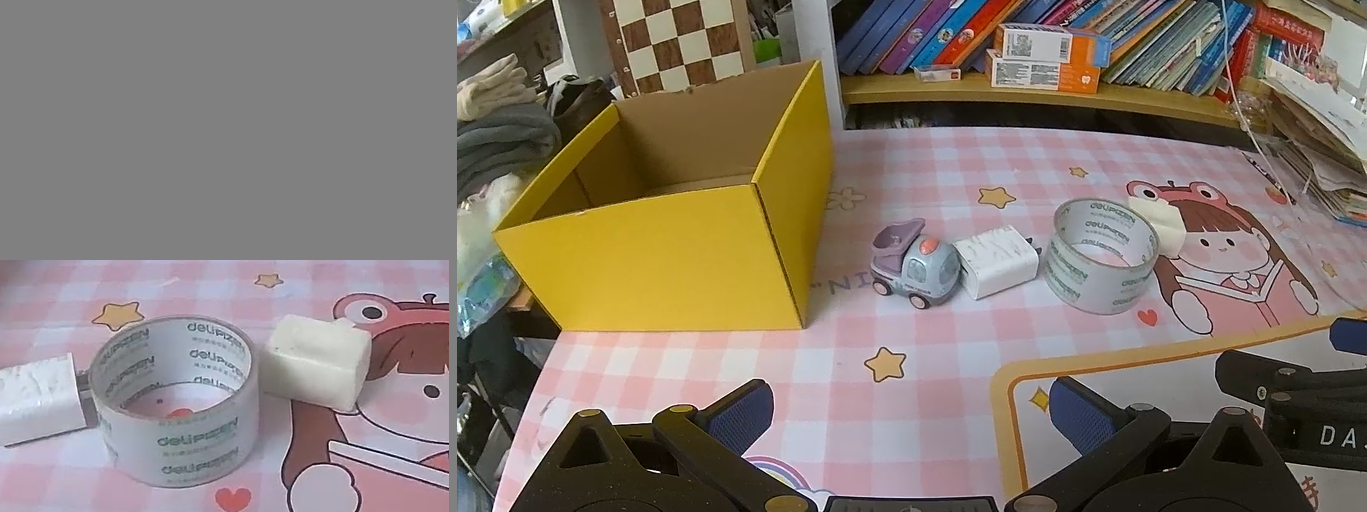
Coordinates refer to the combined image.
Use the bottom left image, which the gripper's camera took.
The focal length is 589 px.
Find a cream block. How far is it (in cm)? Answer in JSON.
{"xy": [321, 362], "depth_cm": 30.5}
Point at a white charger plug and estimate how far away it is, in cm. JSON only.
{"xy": [38, 402], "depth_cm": 29.2}
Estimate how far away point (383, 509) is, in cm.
27.0
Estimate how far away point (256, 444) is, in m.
0.303
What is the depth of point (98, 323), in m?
0.387
